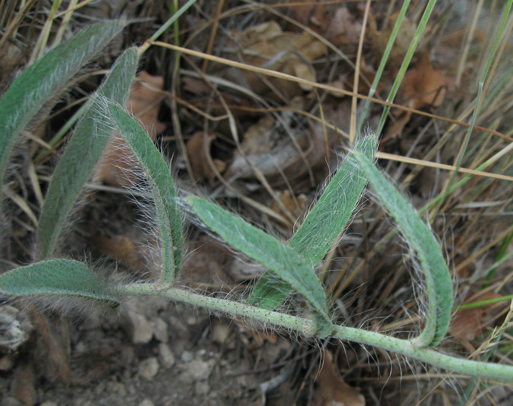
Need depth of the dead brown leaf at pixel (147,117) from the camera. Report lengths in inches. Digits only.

5

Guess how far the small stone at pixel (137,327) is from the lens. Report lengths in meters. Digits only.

0.11

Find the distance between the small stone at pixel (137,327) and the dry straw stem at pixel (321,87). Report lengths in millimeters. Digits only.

67

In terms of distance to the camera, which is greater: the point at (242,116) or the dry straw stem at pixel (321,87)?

point at (242,116)

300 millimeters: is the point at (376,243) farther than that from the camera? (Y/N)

N

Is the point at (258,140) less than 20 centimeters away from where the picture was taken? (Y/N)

Y

